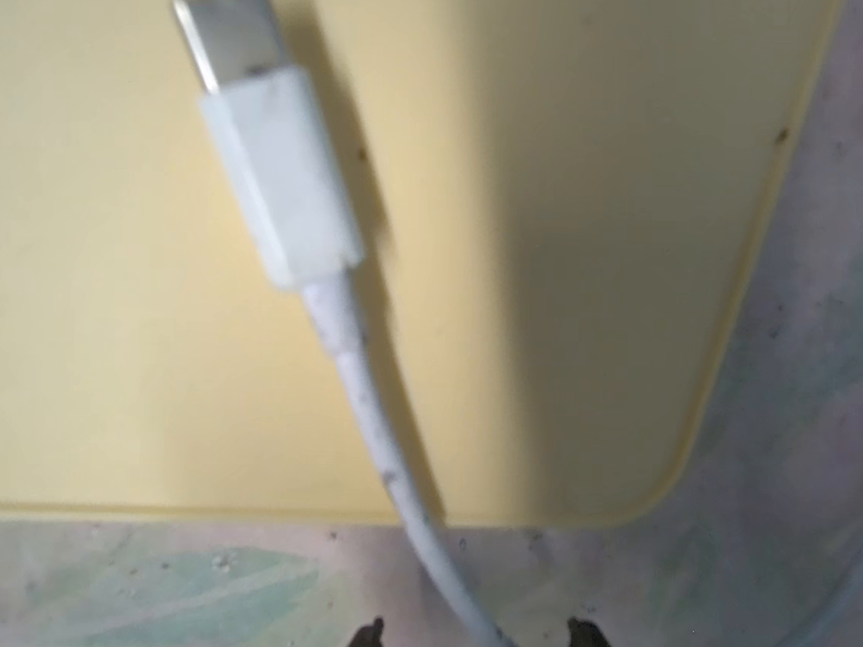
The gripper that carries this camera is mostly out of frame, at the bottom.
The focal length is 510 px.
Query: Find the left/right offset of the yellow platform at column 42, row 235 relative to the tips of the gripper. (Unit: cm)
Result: Left: 5.1 centimeters.
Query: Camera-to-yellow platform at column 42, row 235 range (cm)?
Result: Around 6.1 centimeters.
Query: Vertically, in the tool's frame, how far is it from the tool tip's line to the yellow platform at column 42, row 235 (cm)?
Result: Up: 7.2 centimeters.
